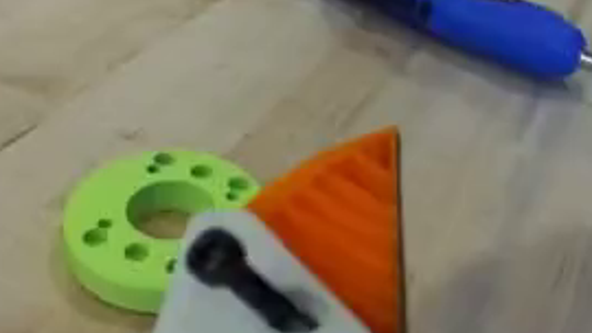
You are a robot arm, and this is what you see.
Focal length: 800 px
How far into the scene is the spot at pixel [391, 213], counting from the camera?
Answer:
About 0.191m.
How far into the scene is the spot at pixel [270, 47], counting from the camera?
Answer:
About 0.525m.
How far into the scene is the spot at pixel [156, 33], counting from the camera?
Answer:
About 0.521m.
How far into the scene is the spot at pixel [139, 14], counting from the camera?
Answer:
About 0.539m.
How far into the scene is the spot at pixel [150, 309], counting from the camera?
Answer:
About 0.345m.
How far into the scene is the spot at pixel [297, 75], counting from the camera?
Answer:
About 0.501m.
